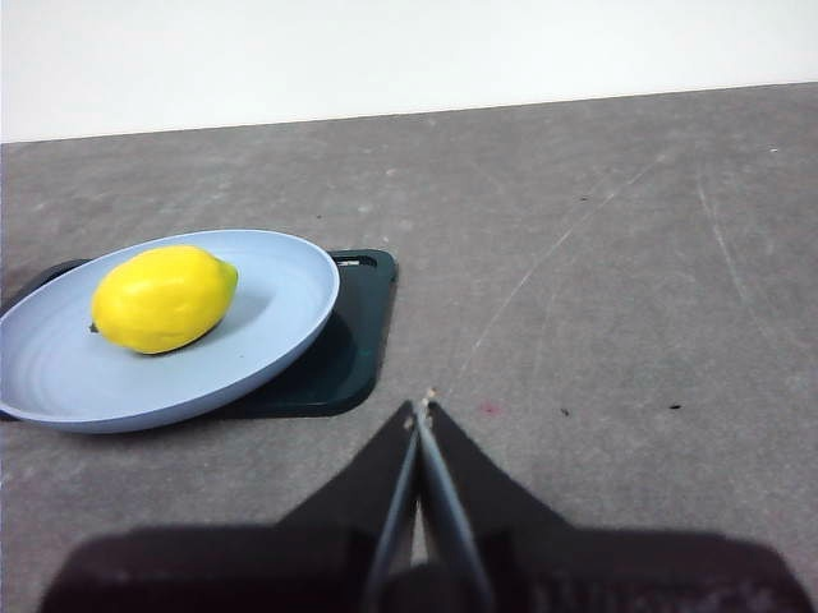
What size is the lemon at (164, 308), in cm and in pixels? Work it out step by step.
Real size ≈ 6.0 cm
Edge pixels: (164, 247), (164, 351)
Size in the image = 351 − 247 = 104 px
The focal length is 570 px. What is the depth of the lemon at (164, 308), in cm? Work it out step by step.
Distance from the camera = focal length × real size / size in the image = 570 × 6.0 / 104 = 32.9 cm
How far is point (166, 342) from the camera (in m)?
0.32
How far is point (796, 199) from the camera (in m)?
0.45
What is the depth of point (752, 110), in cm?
62.6
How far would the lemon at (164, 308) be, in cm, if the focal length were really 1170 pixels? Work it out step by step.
Distance from the camera = focal length × real size / size in the image = 1170 × 6.0 / 104 = 67.5 cm
